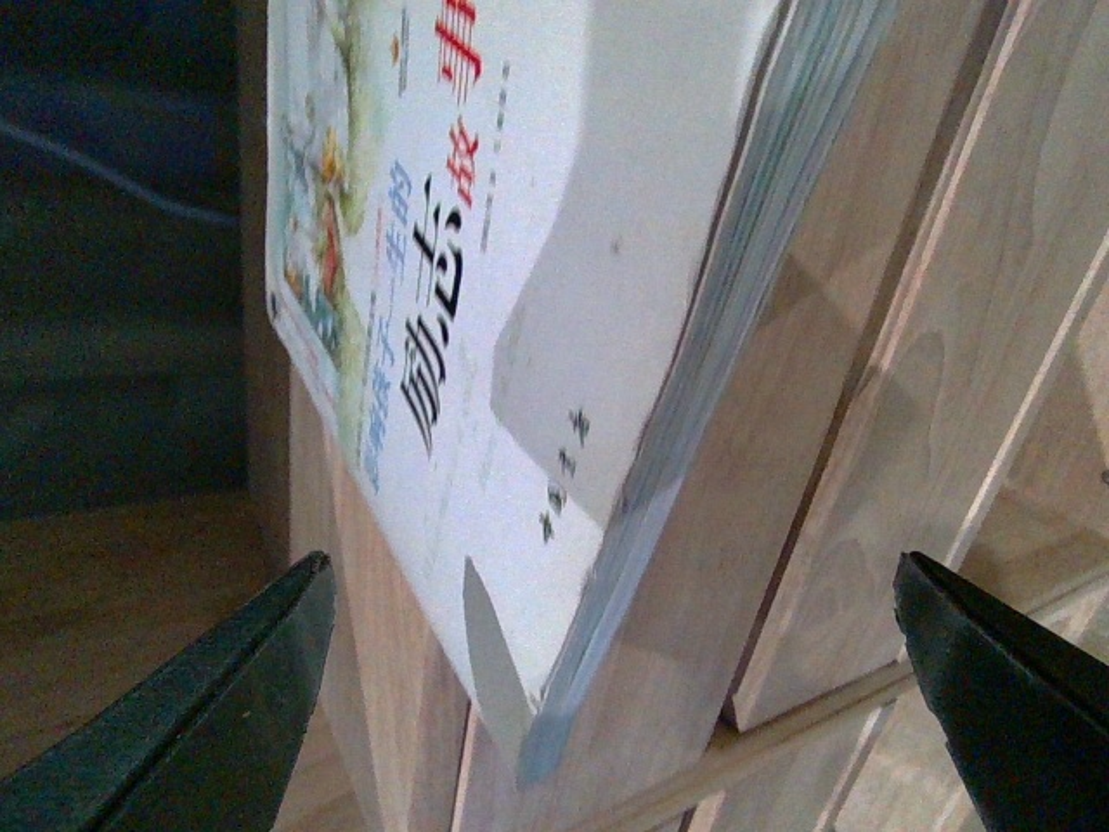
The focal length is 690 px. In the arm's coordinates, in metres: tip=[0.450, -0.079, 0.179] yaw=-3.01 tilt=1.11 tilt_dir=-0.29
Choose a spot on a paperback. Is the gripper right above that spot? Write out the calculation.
Paperback: pixel (505, 260)
Spot straight below the gripper: (608, 578)
Gap right in the image ≈ -0.024 m
Gap up in the image ≈ 0.047 m
Image right, in the arm's axes = (cos(yaw), sin(yaw)) = (cos(-3.01), sin(-3.01)) = (-0.991, -0.131)
Image up, in the arm's axes = (-sin(yaw), cos(yaw)) = (0.131, -0.991)
Move = gap right * image right + gap up * image up = -0.024 * (-0.991, -0.131) + 0.047 * (0.131, -0.991) = (0.030, -0.043) m
Goal = tip + move = (0.450, -0.079) + (0.030, -0.043) = (0.480, -0.122) m
Distance to move = sqrt(0.030^2 + (-0.043)^2) = 0.052 m
Lined up (within 0.02 m)? 0.052 >= 0.02, so no
